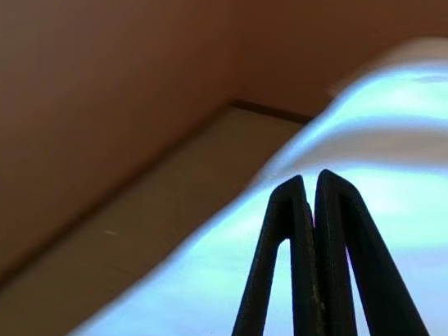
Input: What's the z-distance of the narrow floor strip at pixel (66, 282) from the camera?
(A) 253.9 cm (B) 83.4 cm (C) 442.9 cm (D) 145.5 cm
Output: D
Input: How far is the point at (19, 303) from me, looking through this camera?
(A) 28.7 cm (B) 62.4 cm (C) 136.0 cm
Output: C
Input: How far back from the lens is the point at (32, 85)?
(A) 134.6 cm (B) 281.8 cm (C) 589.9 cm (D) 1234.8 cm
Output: A
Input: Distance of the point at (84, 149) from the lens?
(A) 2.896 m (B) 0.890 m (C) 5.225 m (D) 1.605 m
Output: D
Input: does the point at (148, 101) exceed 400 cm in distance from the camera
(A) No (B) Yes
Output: A
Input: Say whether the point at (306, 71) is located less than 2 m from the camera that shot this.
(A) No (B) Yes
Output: A
